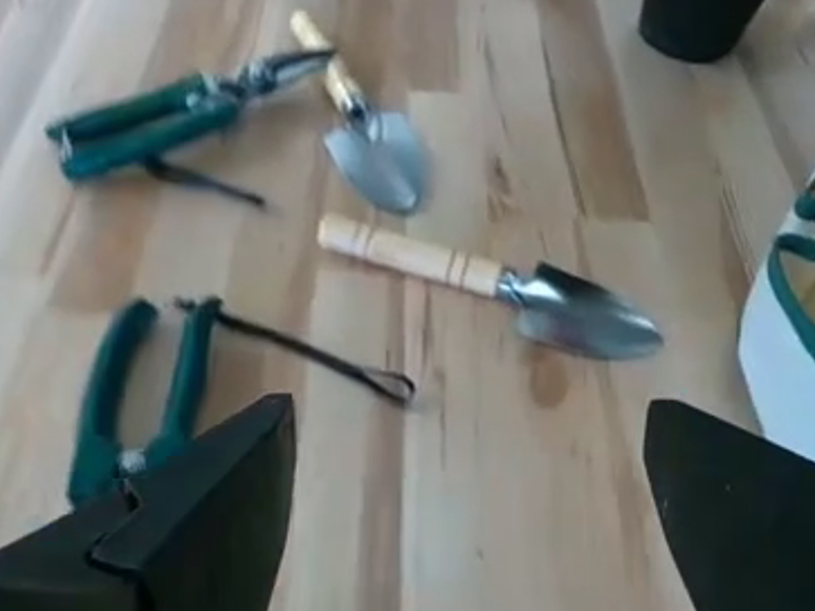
- Tell me whether the trowel at (575, 317) is left or right of the end effector.
- Right.
- If I wanted my jaws lined up with the wooden handle at (351, 239), how far would I slide sideways?
- 0.038 m left.
- What's the approach-axis offset to the wooden handle at (351, 239) from the fingertips?
- ~0.261 m.
- If the gripper moves 0.38 m in the direction it points, is it still short of the trowel at (575, 317), or not?
- No.
